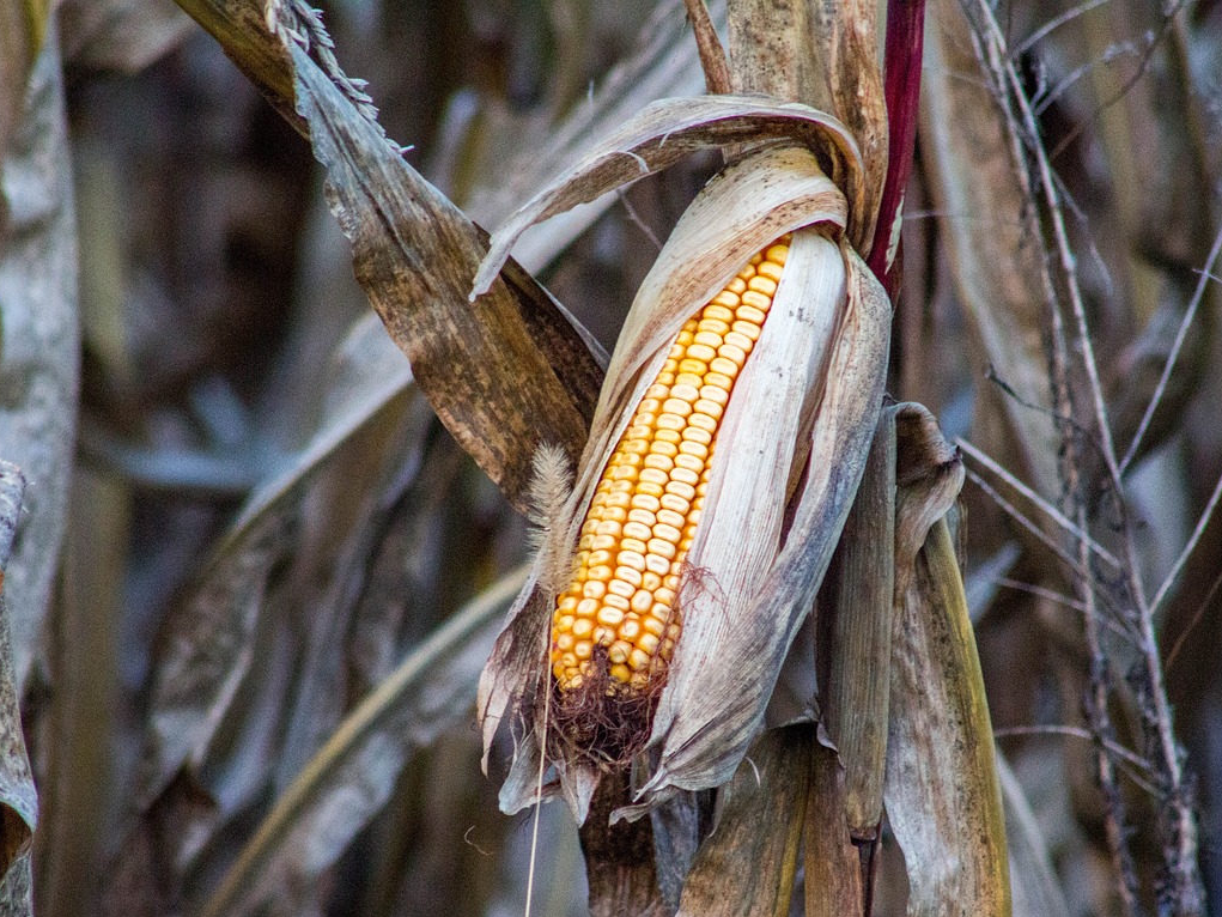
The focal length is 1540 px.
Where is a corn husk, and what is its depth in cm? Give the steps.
Position in the image: (753, 459)
Edges: (637, 808), (796, 109)
Apparent span = √((796 - 637)² + (808 - 109)²) = 717 px
Actual span ≈ 23.0 cm
Depth = focal length · actual span / apparent span = 1540 · 23.0 / 717 = 49.4 cm
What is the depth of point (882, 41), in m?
0.531
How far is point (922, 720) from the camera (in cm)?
54.6
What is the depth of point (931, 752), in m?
0.546
